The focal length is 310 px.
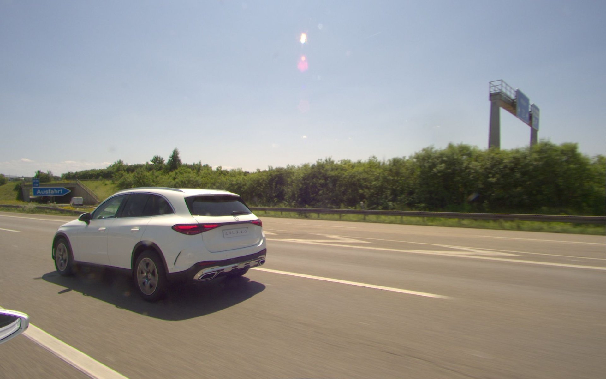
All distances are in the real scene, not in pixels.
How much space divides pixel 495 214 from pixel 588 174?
483 centimetres

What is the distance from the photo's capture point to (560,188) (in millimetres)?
19250

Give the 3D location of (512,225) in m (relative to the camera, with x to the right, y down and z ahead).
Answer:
(11.53, 1.59, 17.09)

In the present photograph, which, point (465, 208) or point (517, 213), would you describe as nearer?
point (517, 213)

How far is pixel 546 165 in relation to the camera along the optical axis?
17598mm

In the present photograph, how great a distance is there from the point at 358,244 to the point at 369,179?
15624 mm

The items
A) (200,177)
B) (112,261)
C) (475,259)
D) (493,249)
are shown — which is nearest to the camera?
(112,261)

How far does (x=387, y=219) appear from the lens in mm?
20657

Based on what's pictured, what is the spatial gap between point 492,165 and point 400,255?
48.6 ft

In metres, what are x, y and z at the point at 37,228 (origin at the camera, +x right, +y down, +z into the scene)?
(-12.91, 1.55, 15.04)

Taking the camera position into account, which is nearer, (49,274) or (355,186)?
(49,274)

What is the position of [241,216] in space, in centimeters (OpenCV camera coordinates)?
(-78, 26, 389)

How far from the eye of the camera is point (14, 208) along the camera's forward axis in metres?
35.4

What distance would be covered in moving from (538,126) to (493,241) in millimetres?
33436

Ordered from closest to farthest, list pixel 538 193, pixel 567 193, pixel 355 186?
1. pixel 567 193
2. pixel 538 193
3. pixel 355 186

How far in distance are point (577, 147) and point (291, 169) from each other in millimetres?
26057

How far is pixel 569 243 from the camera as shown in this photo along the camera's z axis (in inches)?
425

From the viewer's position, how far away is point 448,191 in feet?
73.3

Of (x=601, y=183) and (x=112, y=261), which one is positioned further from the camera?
(x=601, y=183)

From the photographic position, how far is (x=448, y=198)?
71.0 feet

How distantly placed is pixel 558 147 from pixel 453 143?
579 centimetres

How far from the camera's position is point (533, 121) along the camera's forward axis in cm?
3355

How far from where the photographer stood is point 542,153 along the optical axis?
18238 millimetres
